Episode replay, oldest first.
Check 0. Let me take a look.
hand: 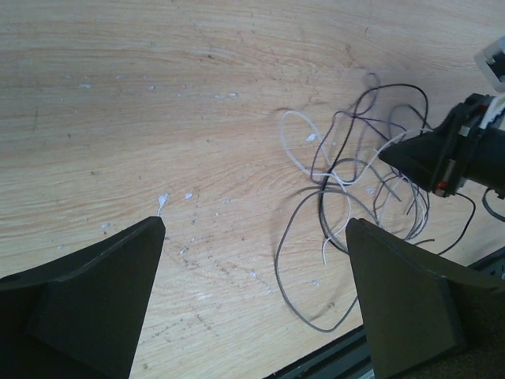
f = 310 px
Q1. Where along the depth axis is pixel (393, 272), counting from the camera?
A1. Around 0.10 m

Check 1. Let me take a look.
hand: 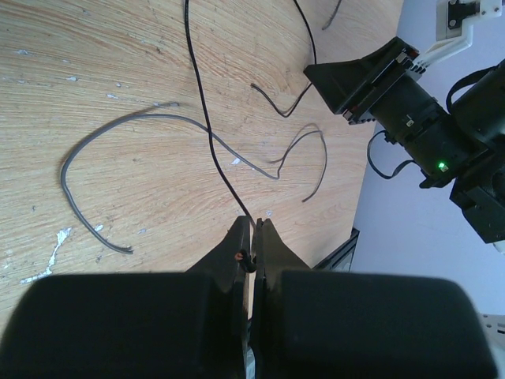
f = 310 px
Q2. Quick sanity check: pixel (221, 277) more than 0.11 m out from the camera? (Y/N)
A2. N

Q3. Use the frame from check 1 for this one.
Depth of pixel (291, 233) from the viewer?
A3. Around 0.51 m

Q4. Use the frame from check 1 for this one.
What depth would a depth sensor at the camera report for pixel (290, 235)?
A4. Around 0.51 m

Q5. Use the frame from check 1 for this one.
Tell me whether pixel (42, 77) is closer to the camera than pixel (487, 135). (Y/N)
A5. Y

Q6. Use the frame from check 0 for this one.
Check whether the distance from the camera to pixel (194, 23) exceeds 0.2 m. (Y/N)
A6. Y

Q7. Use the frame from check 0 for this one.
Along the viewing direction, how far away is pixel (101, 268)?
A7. Around 0.09 m

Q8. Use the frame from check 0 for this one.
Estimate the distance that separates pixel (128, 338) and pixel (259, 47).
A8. Around 0.30 m

